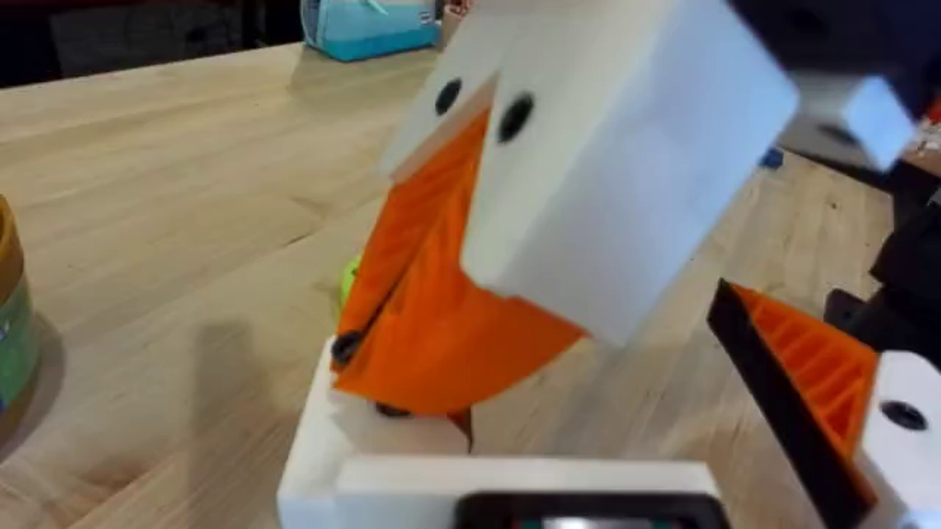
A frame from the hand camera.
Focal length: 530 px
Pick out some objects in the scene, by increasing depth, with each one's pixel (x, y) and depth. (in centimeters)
lime green object: [349, 272], 36.5 cm
small blue object: [343, 30], 69.4 cm

